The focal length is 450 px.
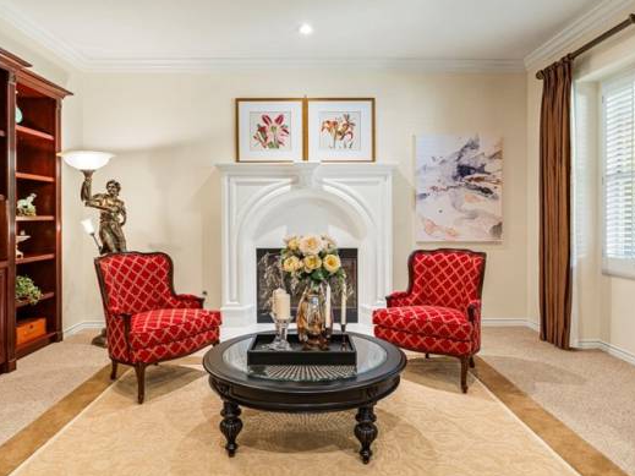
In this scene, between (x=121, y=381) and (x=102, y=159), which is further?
(x=102, y=159)

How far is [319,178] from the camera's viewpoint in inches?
196

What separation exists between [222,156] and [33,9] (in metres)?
2.18

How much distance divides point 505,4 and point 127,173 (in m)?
4.17

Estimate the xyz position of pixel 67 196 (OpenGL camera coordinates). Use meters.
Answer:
(-2.68, 0.45, -4.73)

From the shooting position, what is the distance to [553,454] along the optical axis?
8.15 feet

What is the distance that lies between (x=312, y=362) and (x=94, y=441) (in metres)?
1.34

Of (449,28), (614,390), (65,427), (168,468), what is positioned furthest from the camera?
(449,28)

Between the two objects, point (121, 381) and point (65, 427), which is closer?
point (65, 427)

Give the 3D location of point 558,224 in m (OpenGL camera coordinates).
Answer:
(2.35, 0.14, -4.41)

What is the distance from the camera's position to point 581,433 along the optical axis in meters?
2.73

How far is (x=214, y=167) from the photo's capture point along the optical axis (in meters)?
5.06

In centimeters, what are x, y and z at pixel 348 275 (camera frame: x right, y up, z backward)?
(35, -43, -520)

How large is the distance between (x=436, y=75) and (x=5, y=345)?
5009 mm

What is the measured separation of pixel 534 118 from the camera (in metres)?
5.03

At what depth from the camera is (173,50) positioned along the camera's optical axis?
4.71m

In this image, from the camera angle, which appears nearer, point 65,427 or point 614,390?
point 65,427

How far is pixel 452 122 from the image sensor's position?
5129 mm

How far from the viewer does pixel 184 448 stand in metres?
2.51

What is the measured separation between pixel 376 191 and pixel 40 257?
3.48 m

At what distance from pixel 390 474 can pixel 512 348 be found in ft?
8.65

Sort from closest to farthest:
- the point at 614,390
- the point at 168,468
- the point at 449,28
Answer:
the point at 168,468
the point at 614,390
the point at 449,28

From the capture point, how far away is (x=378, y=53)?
4808 millimetres
